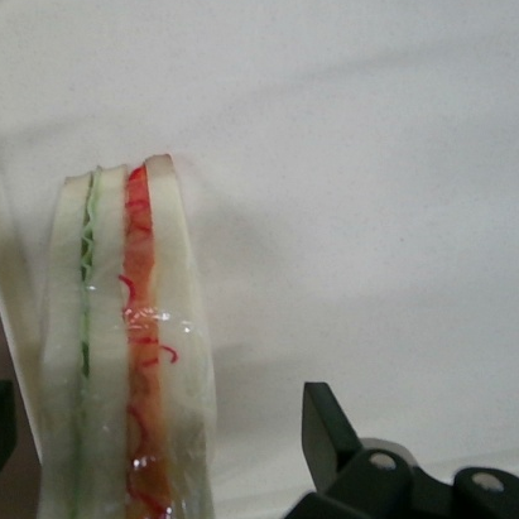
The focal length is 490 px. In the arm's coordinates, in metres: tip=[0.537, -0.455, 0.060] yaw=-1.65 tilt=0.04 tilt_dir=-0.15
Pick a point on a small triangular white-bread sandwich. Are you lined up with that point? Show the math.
Small triangular white-bread sandwich: pixel (130, 341)
Where the gripper would land: (162, 389)
Error right in the image ≈ -0.010 m
Error up in the image ≈ 0.019 m
Image right, in the arm's axes = (cos(yaw), sin(yaw)) = (cos(-1.65), sin(-1.65)) = (-0.079, -0.997)
Image up, in the arm's axes = (-sin(yaw), cos(yaw)) = (0.997, -0.079)
Move = error right × image right + error up × image up = -0.010 × (-0.079, -0.997) + 0.019 × (0.997, -0.079) = (0.020, 0.008) m
Goal = tip + move = (0.537, -0.455) + (0.020, 0.008) = (0.557, -0.447) m
Distance to move = √(0.020² + 0.008²) = 0.022 m
Lined up (within 0.02 m)? 0.022 ≥ 0.02, so no
